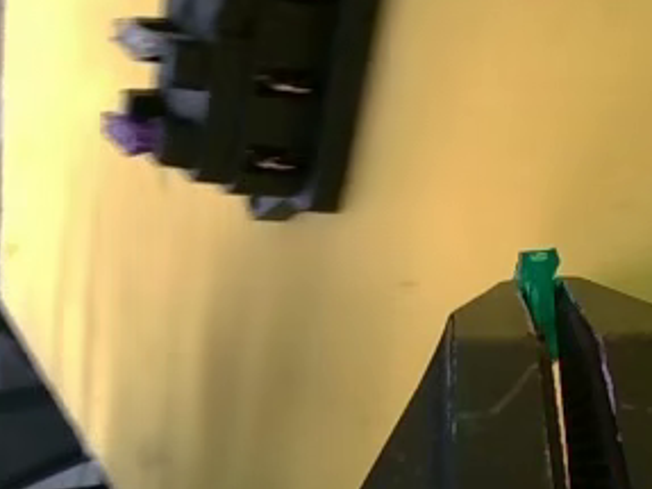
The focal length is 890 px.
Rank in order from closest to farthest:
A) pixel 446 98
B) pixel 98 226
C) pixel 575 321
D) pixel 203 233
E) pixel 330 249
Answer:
pixel 575 321
pixel 446 98
pixel 330 249
pixel 203 233
pixel 98 226

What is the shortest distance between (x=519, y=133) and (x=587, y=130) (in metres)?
0.014

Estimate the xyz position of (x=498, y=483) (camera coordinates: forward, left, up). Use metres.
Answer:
(0.064, -0.012, -0.017)

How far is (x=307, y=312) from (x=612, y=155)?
0.090 meters

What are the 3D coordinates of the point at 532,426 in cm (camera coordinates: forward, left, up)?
(6.8, -1.6, -1.4)

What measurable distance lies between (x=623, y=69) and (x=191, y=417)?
0.173 meters

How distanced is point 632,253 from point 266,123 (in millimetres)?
83

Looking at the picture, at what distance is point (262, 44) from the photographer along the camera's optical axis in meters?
0.159

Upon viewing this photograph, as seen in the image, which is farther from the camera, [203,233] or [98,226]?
[98,226]

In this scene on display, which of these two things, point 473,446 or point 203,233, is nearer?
point 473,446

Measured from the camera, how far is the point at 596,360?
0.079 metres

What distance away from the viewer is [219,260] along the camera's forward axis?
0.226 metres

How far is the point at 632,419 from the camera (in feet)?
0.227

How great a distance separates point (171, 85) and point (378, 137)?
3.7 cm

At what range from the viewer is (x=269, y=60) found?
16.0 cm

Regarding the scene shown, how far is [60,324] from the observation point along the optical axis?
1.338 feet

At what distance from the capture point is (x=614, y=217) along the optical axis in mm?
102

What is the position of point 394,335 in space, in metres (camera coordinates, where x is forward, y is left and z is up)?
(0.151, -0.012, -0.015)

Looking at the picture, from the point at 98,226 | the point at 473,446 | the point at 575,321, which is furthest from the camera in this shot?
the point at 98,226

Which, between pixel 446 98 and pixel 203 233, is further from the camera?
pixel 203 233

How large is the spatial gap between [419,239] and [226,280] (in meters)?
0.087

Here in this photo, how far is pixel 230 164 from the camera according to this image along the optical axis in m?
0.167

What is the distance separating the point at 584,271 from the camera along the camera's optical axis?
0.107 meters
